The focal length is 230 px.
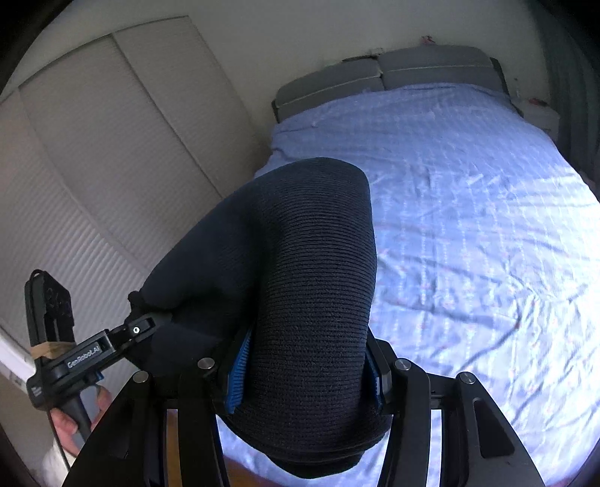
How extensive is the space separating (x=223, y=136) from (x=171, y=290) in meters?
2.073

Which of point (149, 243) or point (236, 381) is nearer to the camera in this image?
point (236, 381)

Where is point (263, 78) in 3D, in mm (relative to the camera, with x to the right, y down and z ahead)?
(-370, -1666, 1652)

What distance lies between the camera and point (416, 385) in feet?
0.202

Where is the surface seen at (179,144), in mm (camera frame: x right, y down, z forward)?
(-940, -862, 1416)

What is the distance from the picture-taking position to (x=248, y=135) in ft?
6.684

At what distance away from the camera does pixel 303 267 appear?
8.7 centimetres

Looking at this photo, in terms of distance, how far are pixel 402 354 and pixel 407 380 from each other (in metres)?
0.362

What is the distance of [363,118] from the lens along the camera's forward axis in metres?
1.110

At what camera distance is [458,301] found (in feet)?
1.222

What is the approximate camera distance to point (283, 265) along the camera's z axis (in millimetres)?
91

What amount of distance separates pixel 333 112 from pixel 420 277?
1242 millimetres

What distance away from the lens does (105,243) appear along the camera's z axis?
98.6 cm

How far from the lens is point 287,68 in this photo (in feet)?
4.984

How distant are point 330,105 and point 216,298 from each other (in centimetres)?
154.4

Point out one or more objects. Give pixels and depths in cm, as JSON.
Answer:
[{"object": "pants", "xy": [300, 270], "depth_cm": 8.7}]

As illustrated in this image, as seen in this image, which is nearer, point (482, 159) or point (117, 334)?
point (117, 334)
